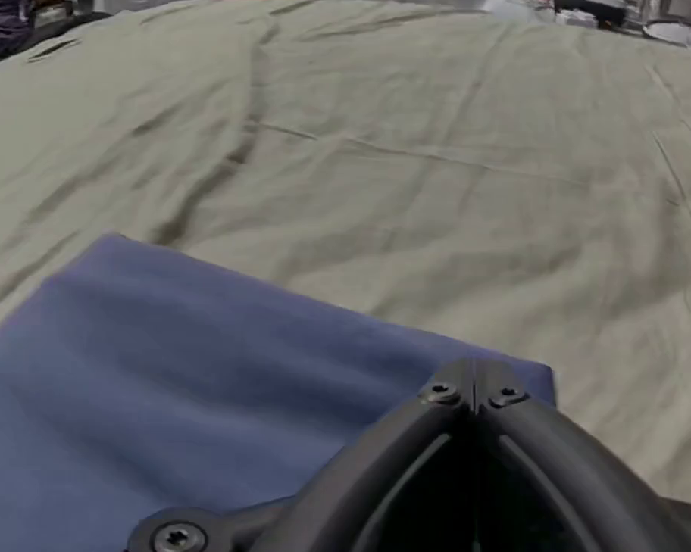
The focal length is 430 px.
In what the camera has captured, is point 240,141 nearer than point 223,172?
No

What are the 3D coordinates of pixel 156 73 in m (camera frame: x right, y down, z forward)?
(-0.272, -0.248, 0.516)

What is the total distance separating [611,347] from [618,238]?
0.093 meters

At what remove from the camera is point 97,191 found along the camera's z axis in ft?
1.004

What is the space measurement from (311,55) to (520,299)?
47.2cm

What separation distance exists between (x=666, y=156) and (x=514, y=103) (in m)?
0.167

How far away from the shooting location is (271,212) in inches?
10.90

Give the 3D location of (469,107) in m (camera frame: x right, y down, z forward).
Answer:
(0.117, -0.163, 0.383)

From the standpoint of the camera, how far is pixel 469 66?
19.21 inches

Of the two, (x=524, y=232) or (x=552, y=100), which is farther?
(x=552, y=100)

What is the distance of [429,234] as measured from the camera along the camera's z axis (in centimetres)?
25.1

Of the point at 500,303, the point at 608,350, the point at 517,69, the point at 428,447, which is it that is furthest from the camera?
the point at 517,69

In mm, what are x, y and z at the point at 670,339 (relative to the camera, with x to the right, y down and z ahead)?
(156, 41, 172)

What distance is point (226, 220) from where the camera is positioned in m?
0.273

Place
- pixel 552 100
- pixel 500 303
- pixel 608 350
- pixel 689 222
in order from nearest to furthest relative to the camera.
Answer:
pixel 608 350, pixel 500 303, pixel 689 222, pixel 552 100

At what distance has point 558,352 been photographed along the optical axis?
18.1cm

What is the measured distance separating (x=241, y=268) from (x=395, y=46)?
47.9 centimetres

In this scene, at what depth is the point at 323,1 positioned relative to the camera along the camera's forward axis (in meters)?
0.904

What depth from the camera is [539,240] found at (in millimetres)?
237

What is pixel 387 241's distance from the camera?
0.248 m

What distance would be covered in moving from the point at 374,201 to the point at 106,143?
0.273m

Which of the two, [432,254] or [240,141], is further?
[240,141]

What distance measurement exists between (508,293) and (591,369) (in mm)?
59
